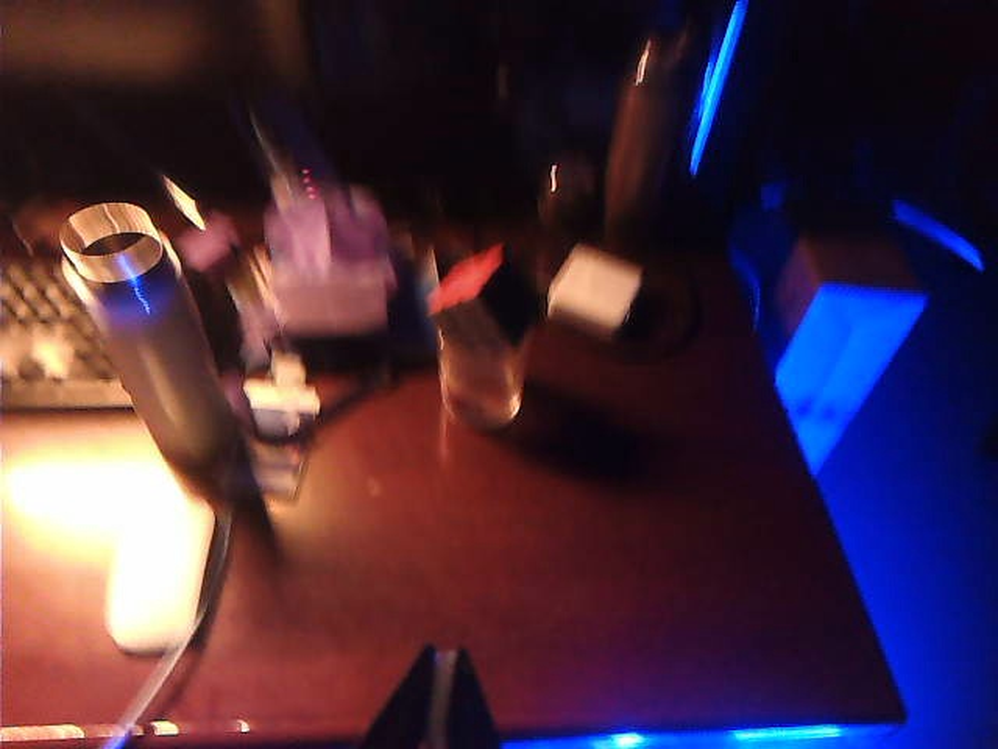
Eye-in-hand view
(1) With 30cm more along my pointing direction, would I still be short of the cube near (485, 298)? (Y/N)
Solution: Y
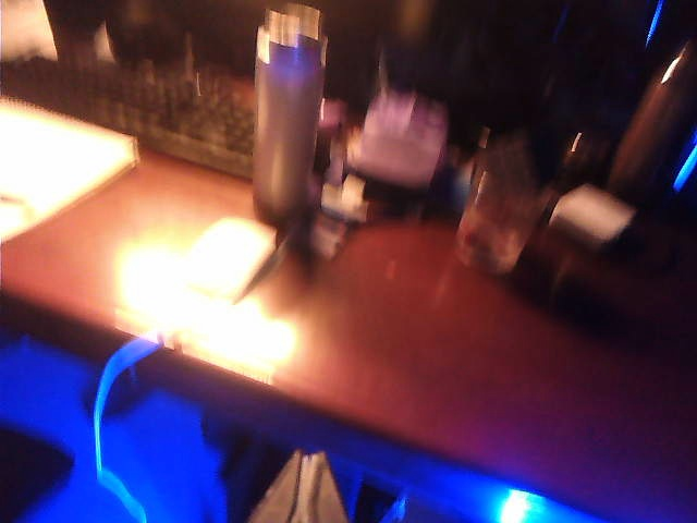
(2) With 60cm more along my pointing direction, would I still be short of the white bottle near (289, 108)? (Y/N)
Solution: N
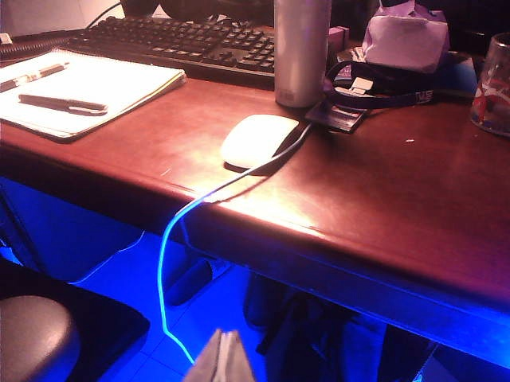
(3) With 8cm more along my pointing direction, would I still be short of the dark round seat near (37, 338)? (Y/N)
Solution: Y
